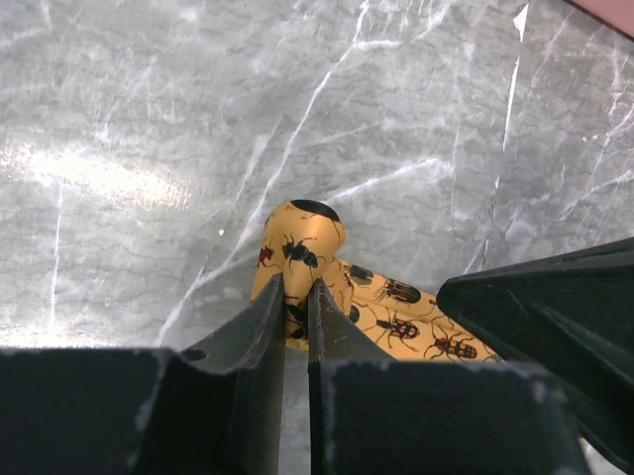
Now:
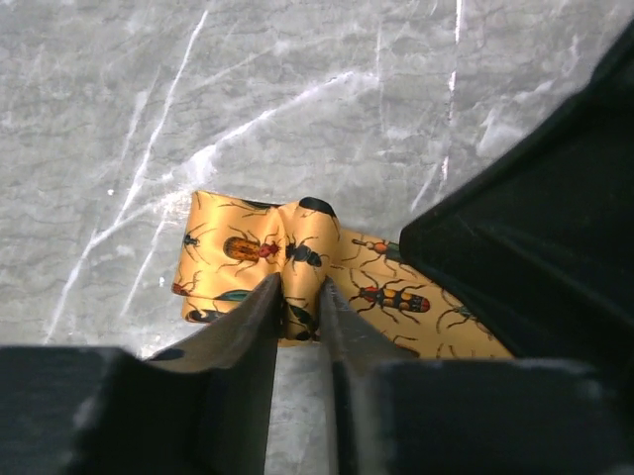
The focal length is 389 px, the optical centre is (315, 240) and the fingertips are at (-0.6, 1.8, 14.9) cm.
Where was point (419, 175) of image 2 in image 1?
[471, 250]
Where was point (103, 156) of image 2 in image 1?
[216, 194]
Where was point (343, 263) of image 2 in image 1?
[423, 318]
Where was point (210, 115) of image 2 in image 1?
[324, 172]
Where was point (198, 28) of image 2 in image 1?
[321, 86]
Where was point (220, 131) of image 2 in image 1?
[332, 189]
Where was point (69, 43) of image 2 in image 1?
[187, 63]
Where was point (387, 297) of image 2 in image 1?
[451, 346]
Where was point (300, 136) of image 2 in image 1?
[395, 205]
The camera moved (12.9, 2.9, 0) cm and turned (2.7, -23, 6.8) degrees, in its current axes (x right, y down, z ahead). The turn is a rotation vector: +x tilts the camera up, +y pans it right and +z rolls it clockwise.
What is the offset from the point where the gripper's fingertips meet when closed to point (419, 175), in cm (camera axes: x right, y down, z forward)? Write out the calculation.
Match in image 1: (471, 250)
Lens distortion: small
With the camera's turn undone = (471, 250) rotated by (-2.7, 23, -6.8) degrees = (703, 239)
Disparity in x = 703 - 419 = 284 px
Pixels from centre = 703 - 315 = 388 px
Depth = (focal length * move right - pixels from centre * move ahead) / disparity = (389 * 12.9 - 388 * 0) / 284 = (5018.1 - 0) / 284 = 5018.1 / 284 = 17.7 cm
Right of the camera = (x - centre x) * depth / focal length = (419 - 315) * 17.7 / 389 = 4.7 cm
Down from the camera = (y - centre y) * depth / focal length = (175 - 240) * 17.7 / 389 = -3.0 cm
Offset = (right, down, depth) - fingertips = (4.7, -3.0, 17.7) - (-0.6, 1.8, 14.9) = (5.3, -4.8, 2.8) cm
Is that point where the fingertips would close? no
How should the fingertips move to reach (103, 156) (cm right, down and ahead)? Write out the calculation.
Match in image 1: (216, 194)
Lens distortion: small
With the camera's turn undone = (216, 194) rotated by (-2.7, 23, -6.8) degrees = (371, 216)
Disparity in x = 371 - 103 = 268 px
Pixels from centre = 371 - 315 = 56 px
Depth = (focal length * move right - pixels from centre * move ahead) / disparity = (389 * 12.9 - 56 * 0) / 268 = (5018.1 - 0) / 268 = 5018.1 / 268 = 18.7 cm
Right of the camera = (x - centre x) * depth / focal length = (103 - 315) * 18.7 / 389 = -10.2 cm
Down from the camera = (y - centre y) * depth / focal length = (156 - 240) * 18.7 / 389 = -4.0 cm
Offset = (right, down, depth) - fingertips = (-10.2, -4.0, 18.7) - (-0.6, 1.8, 14.9) = (-9.6, -5.8, 3.8) cm
Is that point where the fingertips would close? no
